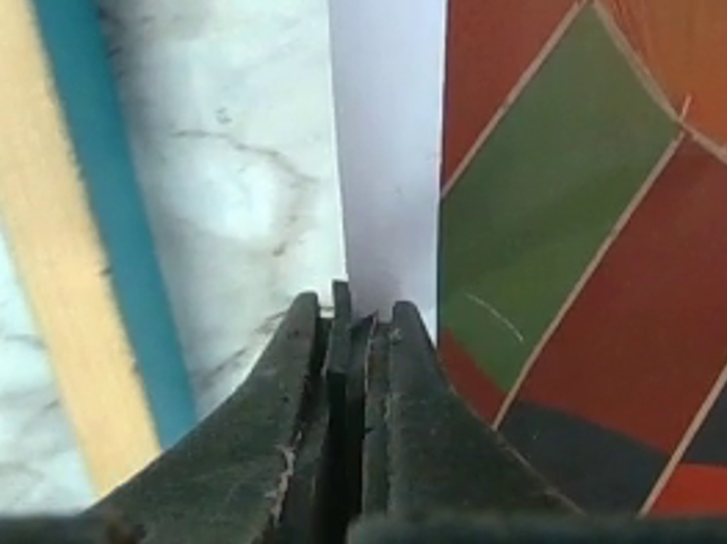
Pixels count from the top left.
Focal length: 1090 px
In this image, the depth of the point at [576, 426] is roughly 7 in.
The distance from the camera to the point at [45, 468] is 9 in.
In the real scene, the point at [601, 70] and the point at [45, 468] are separated by 6 in, point to point.
Measured in 3D, the distance from the point at [722, 335] to the point at [576, 426] is 1 in.
The depth of the point at [601, 70] is 6 in.
Measured in 3D, the distance from the point at [125, 426] to the point at [225, 136] is 2 in.
Measured from the camera, the point at [722, 335] is 7 in away.
The point at [125, 426] sits 7 in from the camera.
